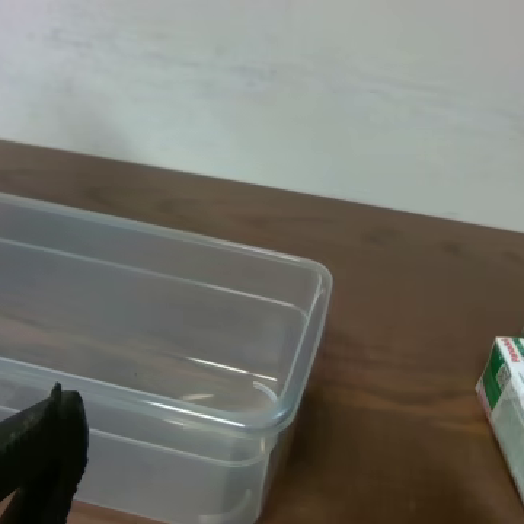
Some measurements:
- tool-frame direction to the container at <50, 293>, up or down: down
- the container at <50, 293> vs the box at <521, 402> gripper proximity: the box
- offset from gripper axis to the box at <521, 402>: right: 121 mm and down: 124 mm
